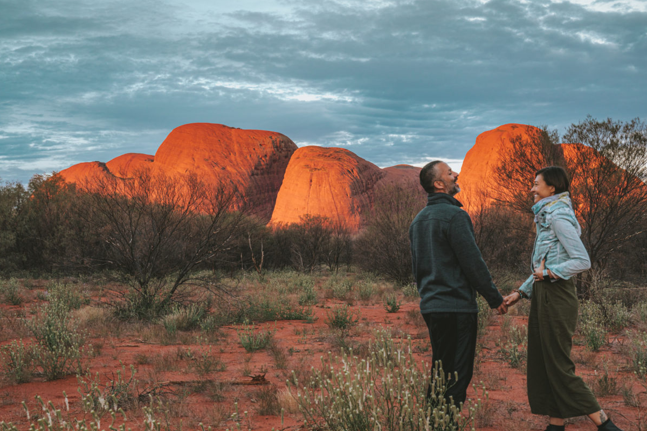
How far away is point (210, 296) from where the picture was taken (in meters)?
11.0

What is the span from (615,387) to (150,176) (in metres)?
9.32

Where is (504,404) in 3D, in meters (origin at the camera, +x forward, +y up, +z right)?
(4.60, -1.85, 1.77)

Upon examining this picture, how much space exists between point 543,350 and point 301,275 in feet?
52.8

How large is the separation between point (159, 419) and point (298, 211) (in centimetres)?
4115

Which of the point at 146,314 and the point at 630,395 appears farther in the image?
the point at 146,314

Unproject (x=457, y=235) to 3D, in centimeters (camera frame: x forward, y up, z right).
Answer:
(298, -13, 86)

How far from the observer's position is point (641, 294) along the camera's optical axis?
38.6ft

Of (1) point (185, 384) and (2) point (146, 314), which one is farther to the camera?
(2) point (146, 314)

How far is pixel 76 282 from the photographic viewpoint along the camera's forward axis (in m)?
15.7

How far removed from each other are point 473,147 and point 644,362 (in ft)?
128

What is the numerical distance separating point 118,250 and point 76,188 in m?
19.0

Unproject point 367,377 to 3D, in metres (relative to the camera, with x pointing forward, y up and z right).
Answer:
(2.77, -0.96, 0.26)

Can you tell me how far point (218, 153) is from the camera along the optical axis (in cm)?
5211

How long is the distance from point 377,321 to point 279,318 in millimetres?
2152

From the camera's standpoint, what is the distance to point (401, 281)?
17029 millimetres

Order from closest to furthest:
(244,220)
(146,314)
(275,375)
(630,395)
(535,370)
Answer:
1. (535,370)
2. (630,395)
3. (275,375)
4. (146,314)
5. (244,220)

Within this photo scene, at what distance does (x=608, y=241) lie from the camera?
11180mm

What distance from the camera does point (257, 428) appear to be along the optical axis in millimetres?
3993

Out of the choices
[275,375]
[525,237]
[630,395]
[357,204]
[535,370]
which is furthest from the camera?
[357,204]

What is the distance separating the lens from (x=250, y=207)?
9.90 m

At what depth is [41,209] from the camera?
2204 cm
